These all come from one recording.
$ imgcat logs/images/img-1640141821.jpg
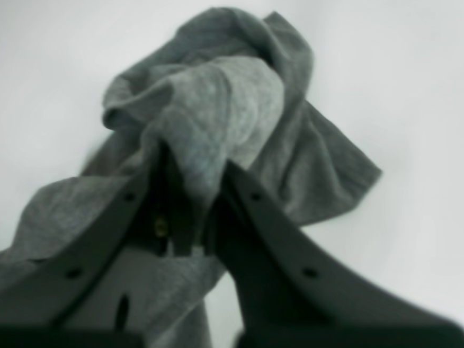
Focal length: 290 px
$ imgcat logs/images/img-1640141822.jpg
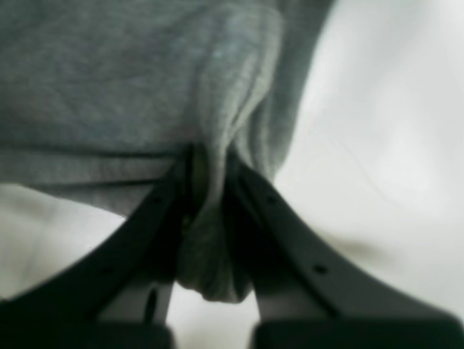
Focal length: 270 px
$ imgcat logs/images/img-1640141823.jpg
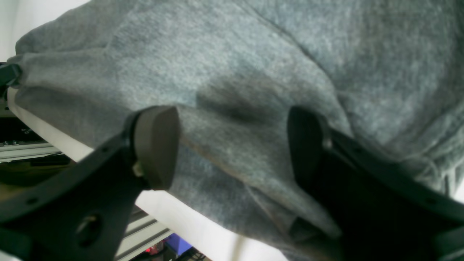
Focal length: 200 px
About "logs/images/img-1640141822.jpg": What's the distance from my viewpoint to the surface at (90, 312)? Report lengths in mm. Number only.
45
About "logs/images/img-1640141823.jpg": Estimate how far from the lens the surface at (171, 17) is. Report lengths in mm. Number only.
126
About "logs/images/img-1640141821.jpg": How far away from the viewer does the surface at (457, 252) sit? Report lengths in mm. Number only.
217
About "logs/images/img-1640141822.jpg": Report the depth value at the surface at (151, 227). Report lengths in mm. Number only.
70
